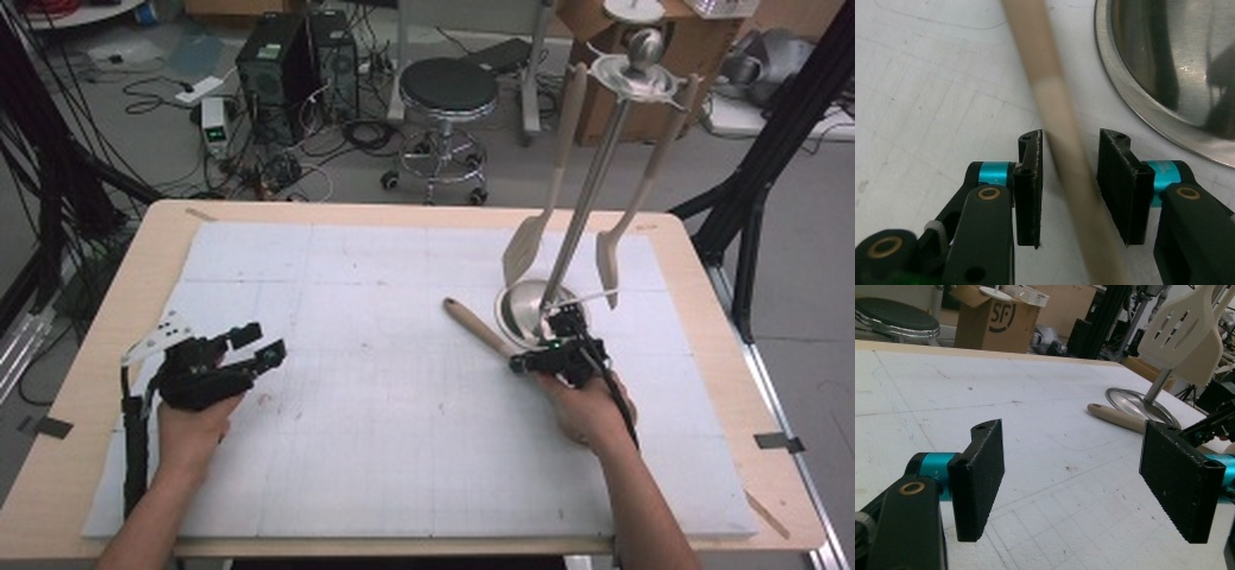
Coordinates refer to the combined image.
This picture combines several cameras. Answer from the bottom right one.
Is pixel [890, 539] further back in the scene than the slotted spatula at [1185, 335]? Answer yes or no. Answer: No.
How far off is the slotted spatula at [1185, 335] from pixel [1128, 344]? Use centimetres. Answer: About 357.7 centimetres.
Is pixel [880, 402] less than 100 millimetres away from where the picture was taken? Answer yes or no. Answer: No.
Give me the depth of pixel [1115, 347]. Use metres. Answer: About 3.569 metres.
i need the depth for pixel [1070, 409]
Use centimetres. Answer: About 36.6 centimetres.
